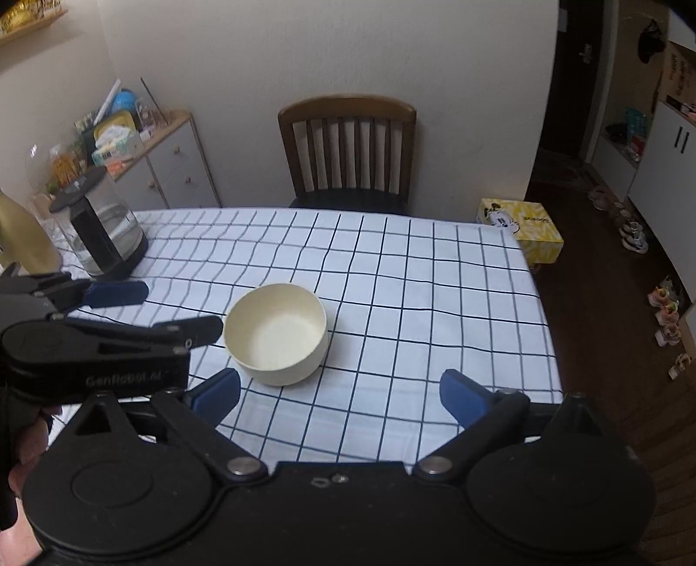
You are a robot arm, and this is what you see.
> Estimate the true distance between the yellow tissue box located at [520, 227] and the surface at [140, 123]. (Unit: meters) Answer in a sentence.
The direct distance between the yellow tissue box located at [520, 227] and the surface at [140, 123] works out to 1.473 m.
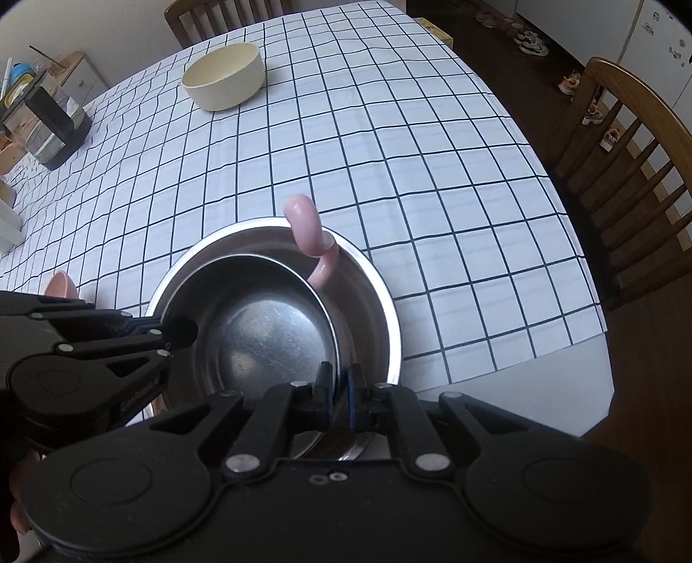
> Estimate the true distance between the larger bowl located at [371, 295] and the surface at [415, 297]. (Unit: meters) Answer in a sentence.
The direct distance between the larger bowl located at [371, 295] and the surface at [415, 297] works out to 0.077 m.
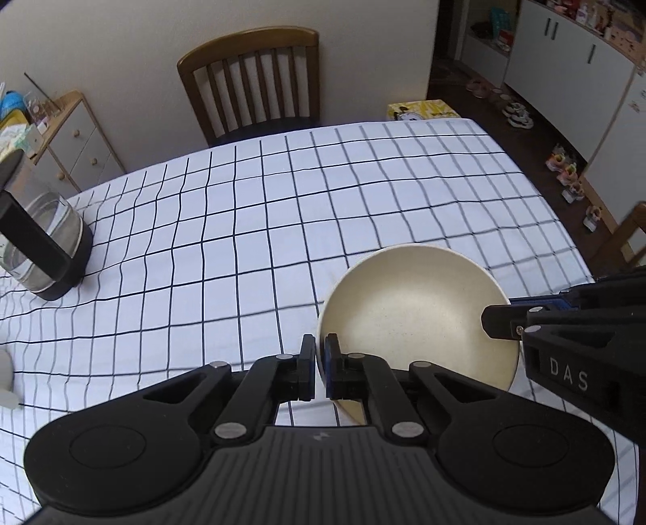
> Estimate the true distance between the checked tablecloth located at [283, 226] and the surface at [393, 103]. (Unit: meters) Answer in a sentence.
The direct distance between the checked tablecloth located at [283, 226] and the surface at [393, 103] works out to 1.021 m.
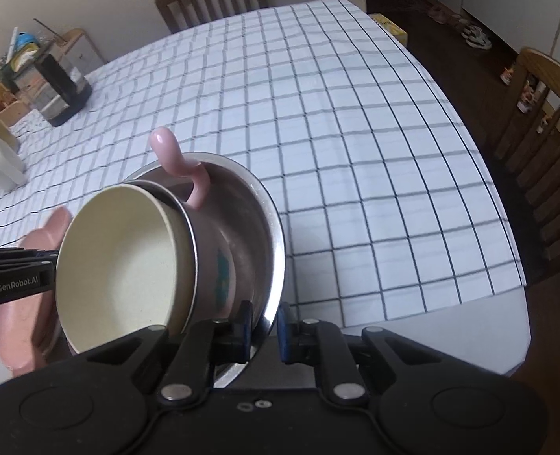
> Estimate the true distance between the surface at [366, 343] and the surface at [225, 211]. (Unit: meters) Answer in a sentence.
The direct distance between the surface at [366, 343] and the surface at [225, 211] works out to 0.126 m.
